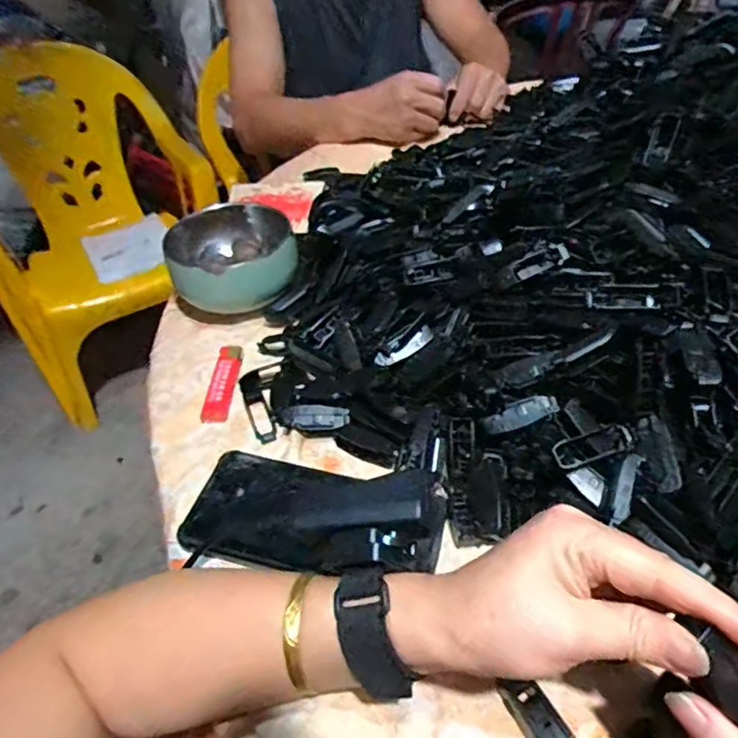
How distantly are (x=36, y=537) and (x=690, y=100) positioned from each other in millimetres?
1493

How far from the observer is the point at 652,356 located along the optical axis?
1.157ft

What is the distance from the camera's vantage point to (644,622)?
0.734 feet

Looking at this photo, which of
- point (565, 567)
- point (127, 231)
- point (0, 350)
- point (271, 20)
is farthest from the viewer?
point (0, 350)

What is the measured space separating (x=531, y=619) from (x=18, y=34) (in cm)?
258.3

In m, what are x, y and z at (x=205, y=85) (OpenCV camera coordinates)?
(-0.382, -0.662, 1.337)

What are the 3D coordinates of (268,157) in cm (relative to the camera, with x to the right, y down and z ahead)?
(-18.9, -39.9, 107.9)

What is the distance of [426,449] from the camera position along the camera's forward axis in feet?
1.278

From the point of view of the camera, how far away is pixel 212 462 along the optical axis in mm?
419

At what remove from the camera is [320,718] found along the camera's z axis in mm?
299

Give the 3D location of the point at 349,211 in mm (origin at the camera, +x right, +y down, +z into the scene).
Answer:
(-18, -150, 543)

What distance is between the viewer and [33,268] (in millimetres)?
1403

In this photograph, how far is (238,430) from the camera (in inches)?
17.43

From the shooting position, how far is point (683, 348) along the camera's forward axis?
345 millimetres

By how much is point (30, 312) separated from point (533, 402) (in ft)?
4.360

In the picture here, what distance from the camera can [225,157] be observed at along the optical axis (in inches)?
56.92

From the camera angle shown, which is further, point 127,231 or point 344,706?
point 127,231

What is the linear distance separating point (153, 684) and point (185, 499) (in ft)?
0.444

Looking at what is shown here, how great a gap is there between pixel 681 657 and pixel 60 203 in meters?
1.676

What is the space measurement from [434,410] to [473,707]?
0.590 ft

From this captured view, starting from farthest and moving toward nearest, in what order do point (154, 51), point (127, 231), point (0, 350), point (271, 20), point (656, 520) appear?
point (154, 51) > point (0, 350) > point (127, 231) > point (271, 20) > point (656, 520)

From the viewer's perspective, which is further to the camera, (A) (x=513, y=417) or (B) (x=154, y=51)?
(B) (x=154, y=51)

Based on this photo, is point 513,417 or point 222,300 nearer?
point 513,417
